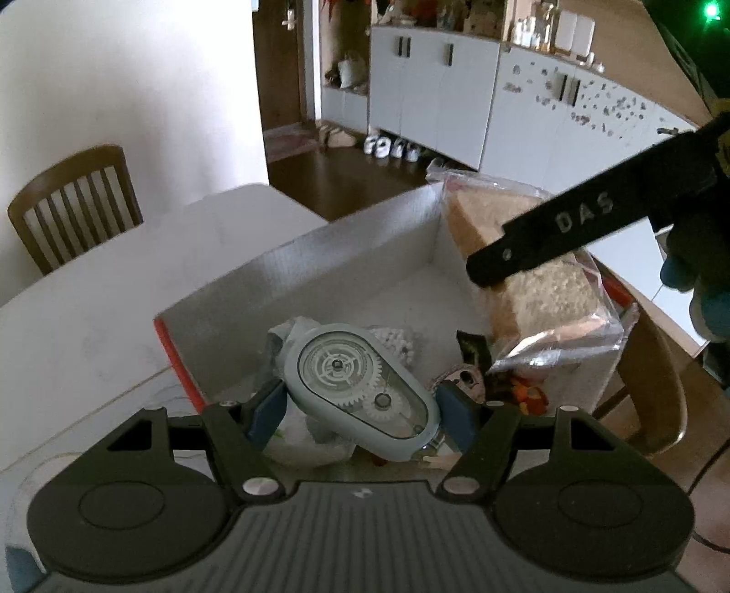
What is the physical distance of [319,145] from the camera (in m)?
2.432

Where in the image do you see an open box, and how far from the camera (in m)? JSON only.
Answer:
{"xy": [320, 260], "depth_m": 0.261}

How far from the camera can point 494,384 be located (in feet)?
0.803

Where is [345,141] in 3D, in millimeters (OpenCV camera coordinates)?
(-130, -1242, 2417)

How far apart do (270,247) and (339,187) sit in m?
1.729

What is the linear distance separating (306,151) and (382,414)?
257.3cm

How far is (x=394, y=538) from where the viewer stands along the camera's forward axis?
4.5cm

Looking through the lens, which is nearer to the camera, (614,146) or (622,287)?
(622,287)

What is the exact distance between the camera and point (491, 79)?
55.65 inches

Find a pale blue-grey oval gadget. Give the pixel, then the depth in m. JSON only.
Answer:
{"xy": [361, 388], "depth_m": 0.134}

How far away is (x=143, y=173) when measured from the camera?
35.66 inches

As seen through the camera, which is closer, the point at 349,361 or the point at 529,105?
the point at 349,361

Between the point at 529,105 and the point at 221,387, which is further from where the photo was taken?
the point at 529,105

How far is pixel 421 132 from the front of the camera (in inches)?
78.18

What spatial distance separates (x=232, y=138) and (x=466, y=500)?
1.271 meters

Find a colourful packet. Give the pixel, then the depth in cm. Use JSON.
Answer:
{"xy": [530, 395], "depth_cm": 24.6}

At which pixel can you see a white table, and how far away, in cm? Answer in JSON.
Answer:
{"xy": [114, 297], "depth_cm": 34.0}

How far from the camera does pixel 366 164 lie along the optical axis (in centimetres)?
223.3

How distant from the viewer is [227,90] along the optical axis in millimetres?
924

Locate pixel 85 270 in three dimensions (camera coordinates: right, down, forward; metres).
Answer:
(-0.397, -0.048, 0.372)

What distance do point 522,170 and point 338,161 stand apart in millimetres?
1251
